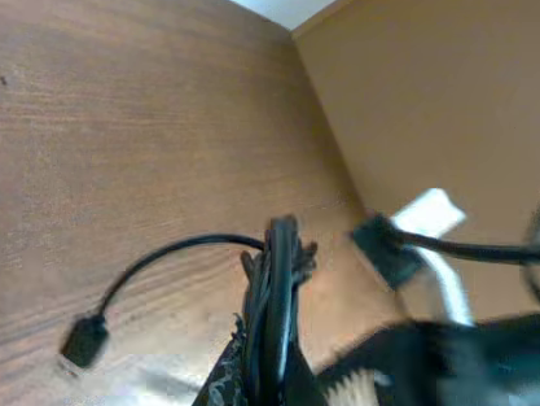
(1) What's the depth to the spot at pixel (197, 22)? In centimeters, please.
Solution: Roughly 61.9 centimeters.
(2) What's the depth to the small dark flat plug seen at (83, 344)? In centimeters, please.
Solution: Roughly 30.1 centimeters.
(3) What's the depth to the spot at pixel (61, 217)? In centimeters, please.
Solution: Roughly 32.6 centimeters.
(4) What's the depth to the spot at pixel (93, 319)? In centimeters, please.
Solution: Roughly 31.5 centimeters.
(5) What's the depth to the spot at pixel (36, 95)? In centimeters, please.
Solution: Roughly 34.9 centimeters.
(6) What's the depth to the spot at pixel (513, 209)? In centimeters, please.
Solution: Roughly 80.8 centimeters.
